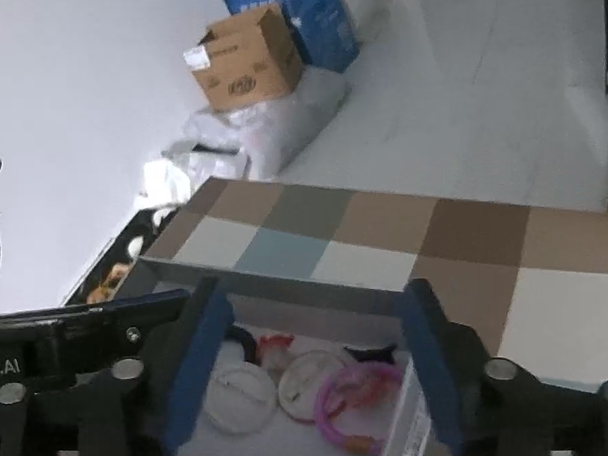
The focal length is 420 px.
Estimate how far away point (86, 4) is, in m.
0.907
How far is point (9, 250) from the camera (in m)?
0.817
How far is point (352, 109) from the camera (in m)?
1.220
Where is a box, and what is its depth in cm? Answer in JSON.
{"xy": [246, 61], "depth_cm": 108.8}
